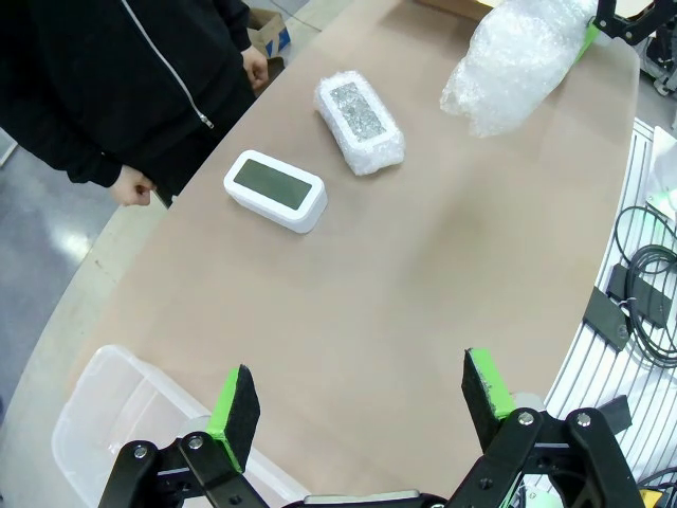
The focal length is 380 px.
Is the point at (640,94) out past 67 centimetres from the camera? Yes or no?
Yes
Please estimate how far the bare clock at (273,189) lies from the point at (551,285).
Looks like 38.9 centimetres.
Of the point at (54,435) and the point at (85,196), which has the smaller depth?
The point at (54,435) is closest.
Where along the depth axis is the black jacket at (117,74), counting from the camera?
Roughly 48.4 centimetres.
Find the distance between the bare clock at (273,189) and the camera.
It's 49.2 centimetres away.
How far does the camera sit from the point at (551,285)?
Somewhere near 44.8 centimetres.
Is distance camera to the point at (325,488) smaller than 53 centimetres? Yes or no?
Yes
